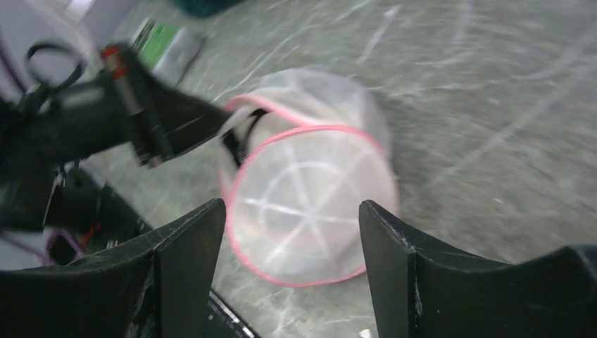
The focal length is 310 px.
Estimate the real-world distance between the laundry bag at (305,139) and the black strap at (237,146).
I'd say 0.082 m.
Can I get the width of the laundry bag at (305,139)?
Close to 0.170 m.
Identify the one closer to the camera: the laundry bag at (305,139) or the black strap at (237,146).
The laundry bag is closer to the camera.
